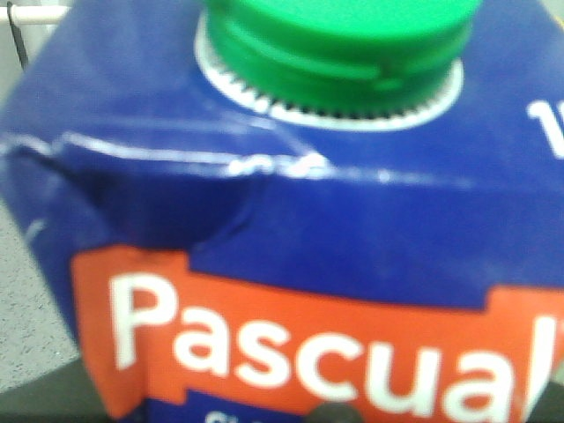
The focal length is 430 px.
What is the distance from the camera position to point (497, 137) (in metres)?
0.048

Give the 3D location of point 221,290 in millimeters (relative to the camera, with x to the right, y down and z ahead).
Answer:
(-7, 12, 51)

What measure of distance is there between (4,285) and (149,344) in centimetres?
36.6

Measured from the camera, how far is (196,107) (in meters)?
0.049

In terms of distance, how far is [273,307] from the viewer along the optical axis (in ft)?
0.167

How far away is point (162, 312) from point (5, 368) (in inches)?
12.18

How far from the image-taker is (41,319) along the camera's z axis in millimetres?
325

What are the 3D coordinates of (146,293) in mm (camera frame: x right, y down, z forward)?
(-16, 12, 52)

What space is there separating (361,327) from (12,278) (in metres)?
0.388

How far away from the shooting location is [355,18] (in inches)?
1.87

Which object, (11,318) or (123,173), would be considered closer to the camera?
(123,173)

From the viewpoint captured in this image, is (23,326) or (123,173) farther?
(23,326)

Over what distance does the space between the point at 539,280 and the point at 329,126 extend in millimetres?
29

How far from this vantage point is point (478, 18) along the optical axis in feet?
0.202

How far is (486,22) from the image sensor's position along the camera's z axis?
0.061 metres

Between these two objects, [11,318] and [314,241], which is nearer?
[314,241]

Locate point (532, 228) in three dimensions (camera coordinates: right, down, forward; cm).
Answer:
(2.6, 0.4, 4.5)

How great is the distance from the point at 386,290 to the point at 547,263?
0.057 feet

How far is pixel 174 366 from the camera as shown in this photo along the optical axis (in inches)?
2.22

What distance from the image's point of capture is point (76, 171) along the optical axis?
45 mm
